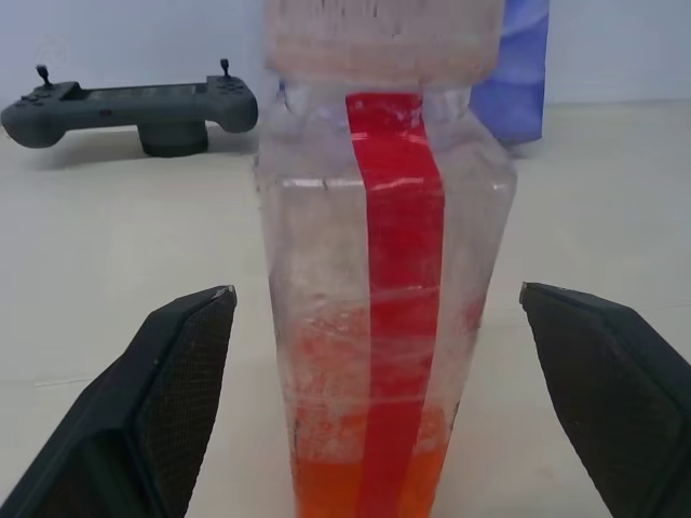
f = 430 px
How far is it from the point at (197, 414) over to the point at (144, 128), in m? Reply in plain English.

About 0.420 m.

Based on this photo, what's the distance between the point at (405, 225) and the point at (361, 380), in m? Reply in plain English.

Around 0.034 m.

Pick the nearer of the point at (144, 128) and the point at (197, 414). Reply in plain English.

That would be the point at (197, 414).

